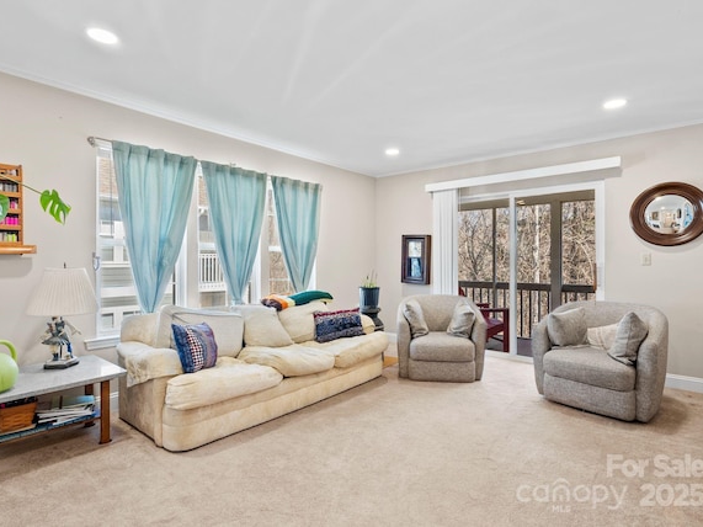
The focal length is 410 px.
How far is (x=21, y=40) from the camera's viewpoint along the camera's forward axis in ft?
7.75

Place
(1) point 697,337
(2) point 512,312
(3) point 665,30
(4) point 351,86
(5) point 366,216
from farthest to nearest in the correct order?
1. (5) point 366,216
2. (2) point 512,312
3. (1) point 697,337
4. (4) point 351,86
5. (3) point 665,30

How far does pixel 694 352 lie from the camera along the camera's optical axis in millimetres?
3911

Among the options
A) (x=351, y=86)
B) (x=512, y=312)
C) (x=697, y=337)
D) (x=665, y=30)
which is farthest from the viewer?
(x=512, y=312)

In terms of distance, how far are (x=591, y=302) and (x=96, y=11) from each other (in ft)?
14.2

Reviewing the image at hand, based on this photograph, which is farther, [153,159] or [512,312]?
[512,312]

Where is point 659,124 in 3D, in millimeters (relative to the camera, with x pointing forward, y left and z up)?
(3935, -2902, 1308)

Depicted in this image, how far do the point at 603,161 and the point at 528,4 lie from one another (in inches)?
107

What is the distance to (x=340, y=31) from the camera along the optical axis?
90.5 inches

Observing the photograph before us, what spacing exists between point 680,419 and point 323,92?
370 cm

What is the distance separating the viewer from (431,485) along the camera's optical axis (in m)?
2.21

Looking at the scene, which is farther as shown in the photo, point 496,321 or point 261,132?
point 496,321

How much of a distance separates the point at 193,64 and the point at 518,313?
4.64m

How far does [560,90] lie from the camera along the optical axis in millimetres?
3132

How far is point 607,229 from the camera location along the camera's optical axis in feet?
14.1

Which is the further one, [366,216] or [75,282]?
[366,216]

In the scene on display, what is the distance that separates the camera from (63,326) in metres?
2.76

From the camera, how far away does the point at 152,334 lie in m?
3.16

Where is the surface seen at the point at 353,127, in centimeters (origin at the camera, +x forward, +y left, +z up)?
(392, -2, 131)

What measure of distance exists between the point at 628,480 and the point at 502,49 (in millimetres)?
2596

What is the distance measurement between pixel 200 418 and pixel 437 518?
1.54m

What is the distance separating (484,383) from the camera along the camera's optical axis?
4052 mm

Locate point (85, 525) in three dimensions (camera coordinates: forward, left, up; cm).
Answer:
(185, 123, -121)
